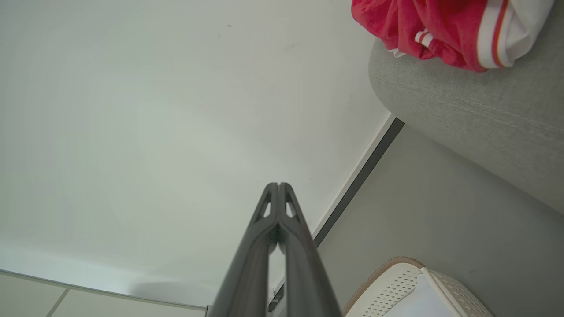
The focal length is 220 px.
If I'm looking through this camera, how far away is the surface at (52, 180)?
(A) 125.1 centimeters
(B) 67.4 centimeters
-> B
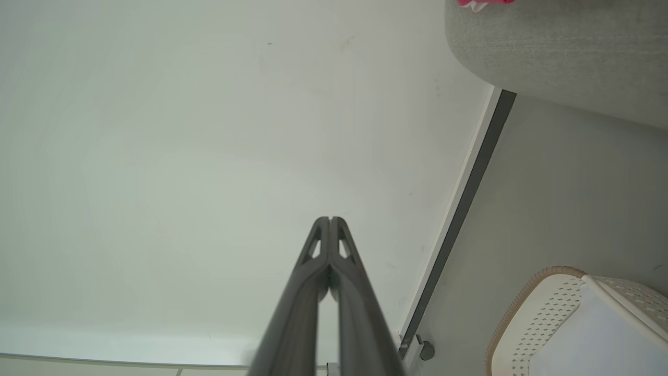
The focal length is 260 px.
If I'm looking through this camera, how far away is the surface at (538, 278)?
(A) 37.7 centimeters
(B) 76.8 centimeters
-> A
